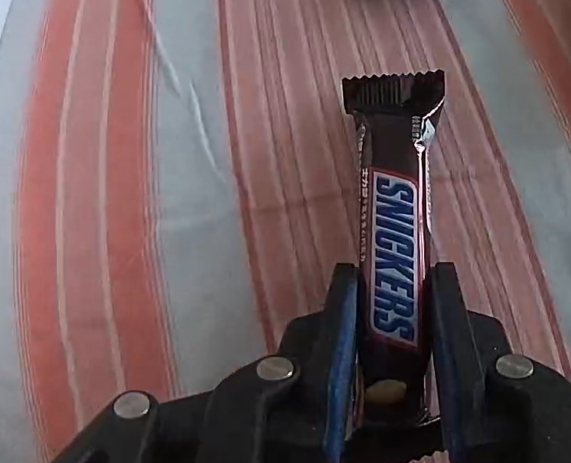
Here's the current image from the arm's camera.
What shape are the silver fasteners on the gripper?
Round, like small discs
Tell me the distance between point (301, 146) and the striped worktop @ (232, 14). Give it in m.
0.062 m.
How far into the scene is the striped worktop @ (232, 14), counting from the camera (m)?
0.163 m.
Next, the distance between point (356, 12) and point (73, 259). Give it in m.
0.131 m.
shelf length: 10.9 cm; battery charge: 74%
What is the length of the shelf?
The shelf is 10.9 cm long.
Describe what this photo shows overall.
A dark robot gripper has its two fingers on either side of a Snickers bar in a brown wrapper. Beneath it is a striped cloth in reddish-pink and pale grey-blue.
